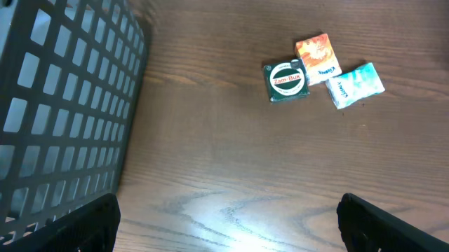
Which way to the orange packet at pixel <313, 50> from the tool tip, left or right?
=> Right, I think.
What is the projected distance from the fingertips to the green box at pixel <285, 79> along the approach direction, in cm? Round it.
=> I'd say 30 centimetres.
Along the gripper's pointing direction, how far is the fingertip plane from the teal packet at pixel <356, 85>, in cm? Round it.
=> About 28 centimetres, forward only.
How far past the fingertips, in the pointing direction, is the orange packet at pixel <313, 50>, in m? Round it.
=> 0.32 metres.
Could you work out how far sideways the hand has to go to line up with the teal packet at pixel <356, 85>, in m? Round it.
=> Approximately 0.20 metres right.
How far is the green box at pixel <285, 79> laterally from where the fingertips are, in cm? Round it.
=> 10 centimetres right, approximately.
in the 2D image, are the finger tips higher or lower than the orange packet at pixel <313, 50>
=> The finger tips are lower in the 2D image.
